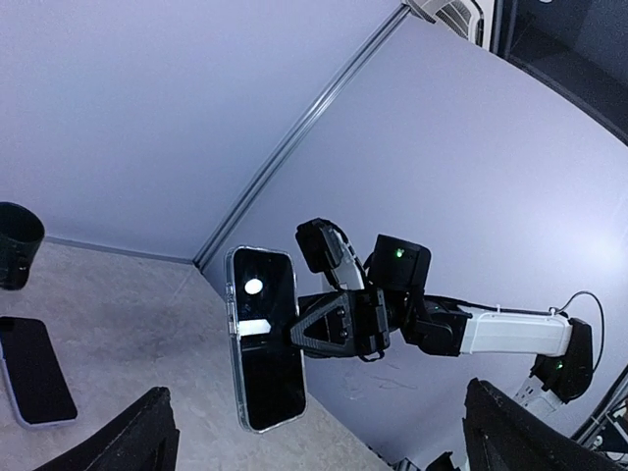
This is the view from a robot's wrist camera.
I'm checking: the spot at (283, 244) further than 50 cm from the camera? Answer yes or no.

Yes.

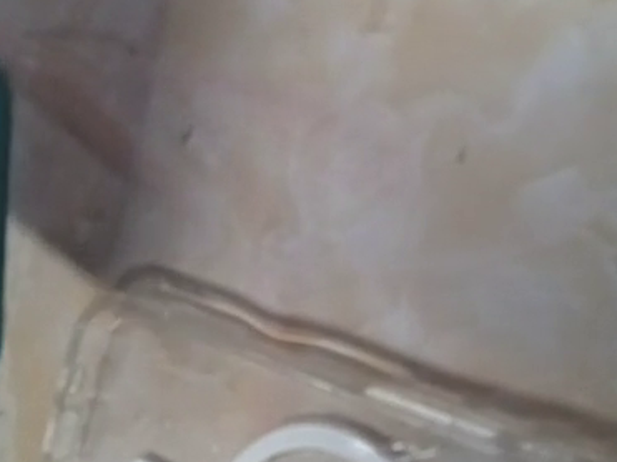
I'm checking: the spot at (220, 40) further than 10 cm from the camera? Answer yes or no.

Yes.

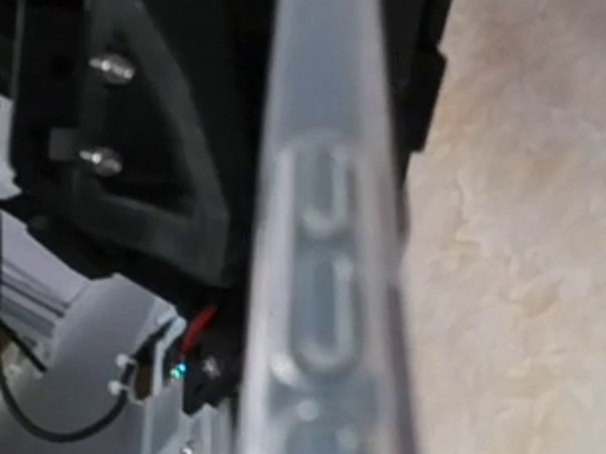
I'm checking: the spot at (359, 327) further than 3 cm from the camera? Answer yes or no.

Yes.

